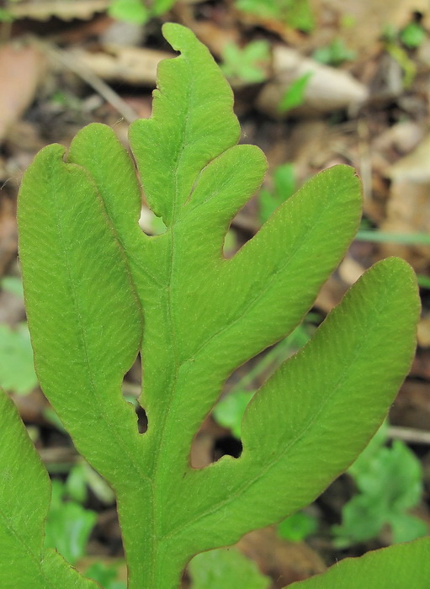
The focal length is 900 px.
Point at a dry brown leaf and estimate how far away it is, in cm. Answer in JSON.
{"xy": [317, 87], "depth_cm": 33.4}
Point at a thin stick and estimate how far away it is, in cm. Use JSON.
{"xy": [88, 78], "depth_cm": 32.5}
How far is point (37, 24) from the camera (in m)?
0.34
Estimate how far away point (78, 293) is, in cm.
12.2
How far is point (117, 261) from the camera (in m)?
0.12
